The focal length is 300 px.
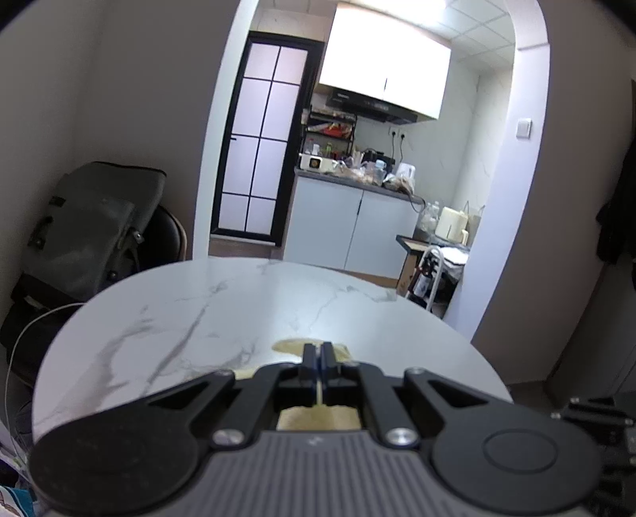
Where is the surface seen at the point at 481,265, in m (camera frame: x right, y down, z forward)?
(0.746, -0.071, 1.170)

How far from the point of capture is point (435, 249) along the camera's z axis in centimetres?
138.5

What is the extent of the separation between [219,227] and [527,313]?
251.1 cm

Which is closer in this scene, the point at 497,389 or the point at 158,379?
the point at 158,379

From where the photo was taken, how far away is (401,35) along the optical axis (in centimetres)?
162.2

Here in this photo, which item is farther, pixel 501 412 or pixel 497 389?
pixel 497 389

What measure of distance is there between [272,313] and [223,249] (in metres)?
2.20

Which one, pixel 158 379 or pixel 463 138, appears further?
pixel 463 138

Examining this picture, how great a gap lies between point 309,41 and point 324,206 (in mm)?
1559

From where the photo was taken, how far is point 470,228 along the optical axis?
210.5cm

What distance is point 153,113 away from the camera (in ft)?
2.22

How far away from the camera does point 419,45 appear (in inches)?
65.24

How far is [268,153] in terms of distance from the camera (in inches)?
93.83

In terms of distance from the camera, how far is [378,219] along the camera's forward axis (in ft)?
7.09

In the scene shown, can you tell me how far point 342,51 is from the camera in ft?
5.51

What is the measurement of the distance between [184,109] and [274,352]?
76.4cm

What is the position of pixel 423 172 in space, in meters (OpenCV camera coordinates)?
(1.012, -1.018, 2.488)

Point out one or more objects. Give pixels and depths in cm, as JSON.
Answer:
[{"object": "chair", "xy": [161, 237], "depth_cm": 71.7}]
